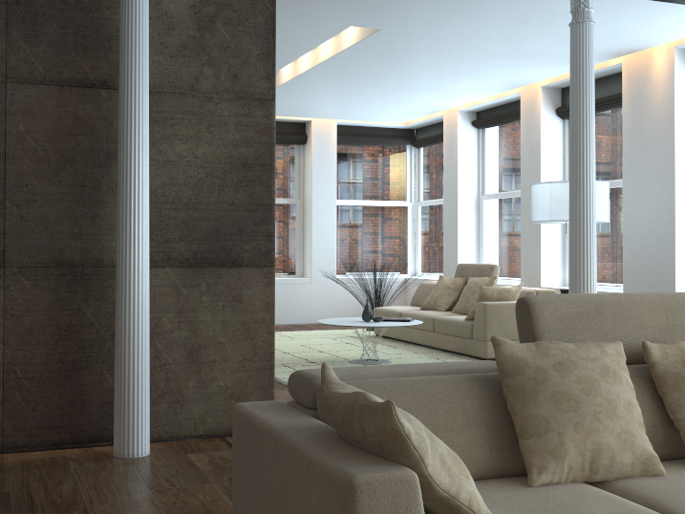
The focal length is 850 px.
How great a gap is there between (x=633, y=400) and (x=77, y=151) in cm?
319

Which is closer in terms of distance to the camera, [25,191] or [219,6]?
[25,191]

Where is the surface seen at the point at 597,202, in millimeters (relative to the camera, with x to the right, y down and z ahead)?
(2290, -497, 7739)

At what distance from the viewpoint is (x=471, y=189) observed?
11.7 meters

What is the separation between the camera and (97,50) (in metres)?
4.66

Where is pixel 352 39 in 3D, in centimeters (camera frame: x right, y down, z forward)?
(9, -202, 783)

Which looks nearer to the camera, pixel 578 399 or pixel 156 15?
pixel 578 399

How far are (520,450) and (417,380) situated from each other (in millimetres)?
388

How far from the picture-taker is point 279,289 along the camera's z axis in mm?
12246

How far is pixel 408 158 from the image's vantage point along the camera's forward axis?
44.1 ft

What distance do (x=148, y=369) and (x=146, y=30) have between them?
1.83 meters

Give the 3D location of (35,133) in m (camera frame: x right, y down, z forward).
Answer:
(-1.68, -0.68, 4.54)

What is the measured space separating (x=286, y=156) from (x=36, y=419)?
8483 millimetres

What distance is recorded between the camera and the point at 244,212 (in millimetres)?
5006

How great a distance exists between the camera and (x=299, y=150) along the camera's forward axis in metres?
12.7

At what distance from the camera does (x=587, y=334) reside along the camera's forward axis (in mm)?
3061

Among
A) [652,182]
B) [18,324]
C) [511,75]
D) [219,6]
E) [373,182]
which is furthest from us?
[373,182]

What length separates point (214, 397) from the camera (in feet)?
16.2

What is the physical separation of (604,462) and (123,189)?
2.83 meters

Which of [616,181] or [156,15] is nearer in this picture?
[156,15]

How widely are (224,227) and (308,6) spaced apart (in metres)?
2.42

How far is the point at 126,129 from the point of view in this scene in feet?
14.6

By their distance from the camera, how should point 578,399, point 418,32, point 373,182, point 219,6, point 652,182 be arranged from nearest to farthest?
point 578,399 → point 219,6 → point 418,32 → point 652,182 → point 373,182
